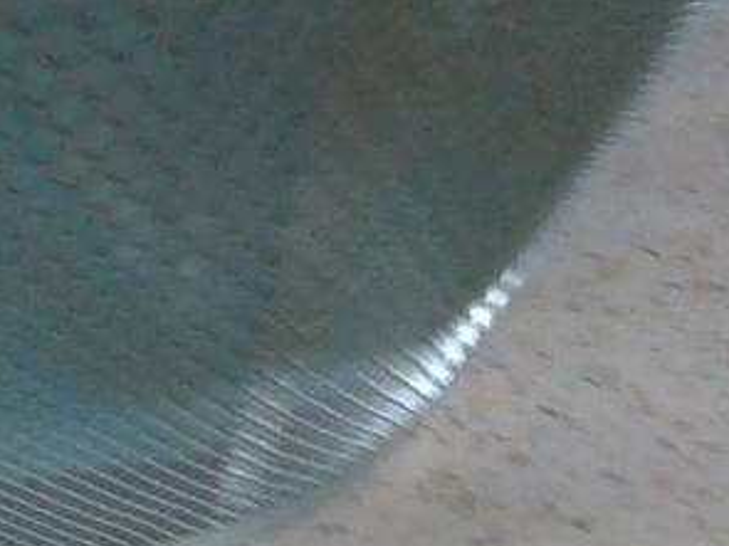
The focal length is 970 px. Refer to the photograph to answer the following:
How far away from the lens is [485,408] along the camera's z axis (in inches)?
7.58

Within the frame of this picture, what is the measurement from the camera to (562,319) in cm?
21.0

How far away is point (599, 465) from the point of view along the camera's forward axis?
0.622 feet

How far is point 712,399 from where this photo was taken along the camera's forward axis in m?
0.205

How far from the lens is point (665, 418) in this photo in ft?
0.654

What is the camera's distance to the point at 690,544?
18.3 cm

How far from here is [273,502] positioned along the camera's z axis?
166 millimetres

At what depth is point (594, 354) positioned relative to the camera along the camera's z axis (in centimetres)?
20.6

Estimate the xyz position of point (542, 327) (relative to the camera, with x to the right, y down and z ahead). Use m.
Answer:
(0.036, 0.012, 0.207)

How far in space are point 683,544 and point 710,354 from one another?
1.80 inches

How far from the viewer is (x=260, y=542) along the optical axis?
0.166m

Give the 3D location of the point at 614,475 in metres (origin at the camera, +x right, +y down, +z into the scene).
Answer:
(0.047, 0.039, 0.189)

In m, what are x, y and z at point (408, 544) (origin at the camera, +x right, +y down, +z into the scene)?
(0.008, 0.049, 0.172)
